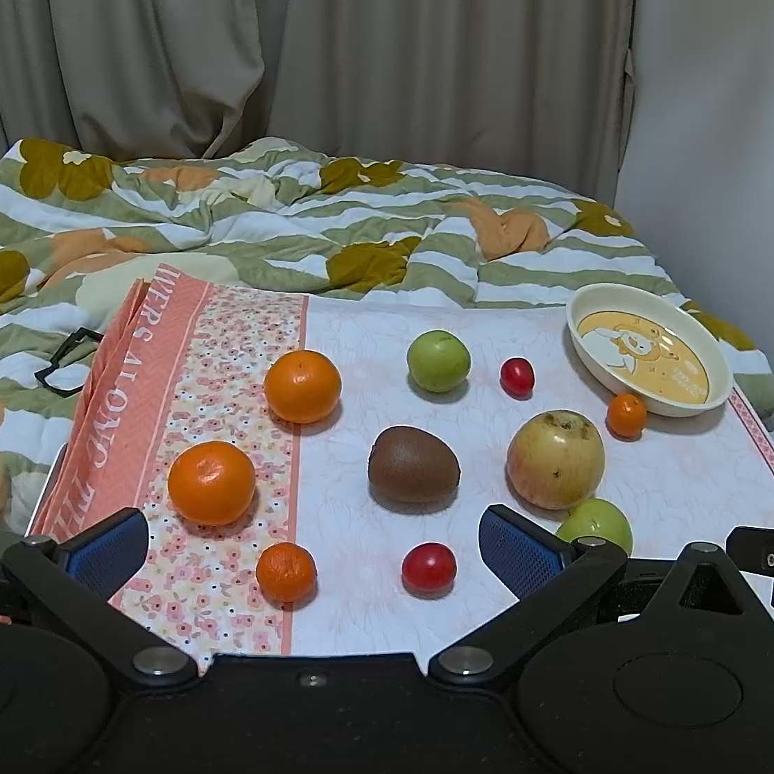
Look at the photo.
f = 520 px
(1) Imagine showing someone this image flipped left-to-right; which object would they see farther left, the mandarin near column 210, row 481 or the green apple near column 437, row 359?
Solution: the green apple
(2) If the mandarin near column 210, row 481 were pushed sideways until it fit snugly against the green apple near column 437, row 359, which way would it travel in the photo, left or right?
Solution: right
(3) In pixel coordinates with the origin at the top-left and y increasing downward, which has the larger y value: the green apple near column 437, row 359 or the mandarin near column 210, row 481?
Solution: the mandarin
